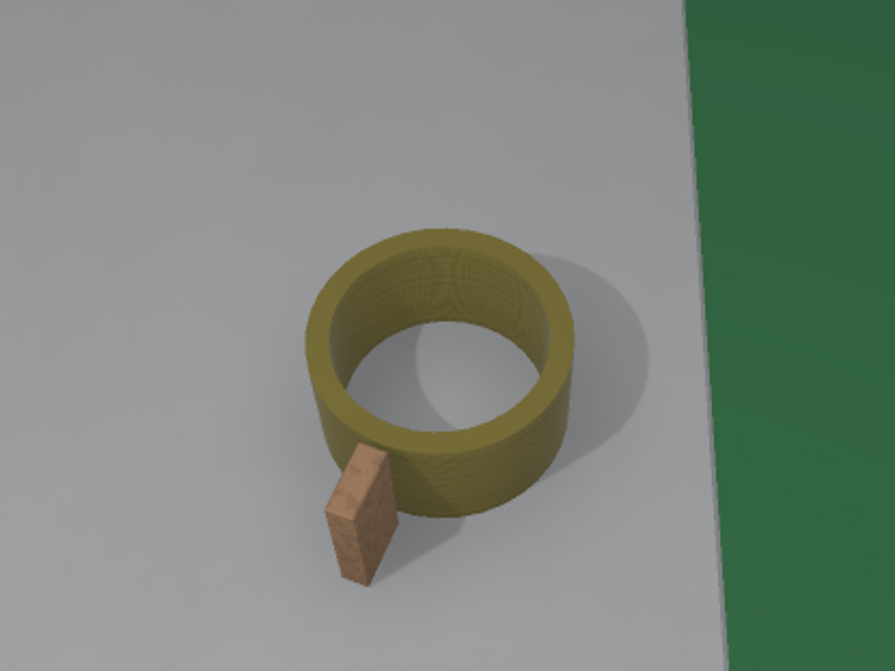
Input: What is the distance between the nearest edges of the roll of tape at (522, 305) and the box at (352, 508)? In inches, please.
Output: 0.2
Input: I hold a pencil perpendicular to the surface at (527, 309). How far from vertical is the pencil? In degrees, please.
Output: 90
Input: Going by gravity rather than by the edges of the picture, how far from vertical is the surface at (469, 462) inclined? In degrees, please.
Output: 0
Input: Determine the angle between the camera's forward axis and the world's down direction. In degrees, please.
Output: 33
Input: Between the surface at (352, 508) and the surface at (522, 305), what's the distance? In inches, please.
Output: 4.3
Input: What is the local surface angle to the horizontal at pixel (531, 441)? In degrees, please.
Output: 90
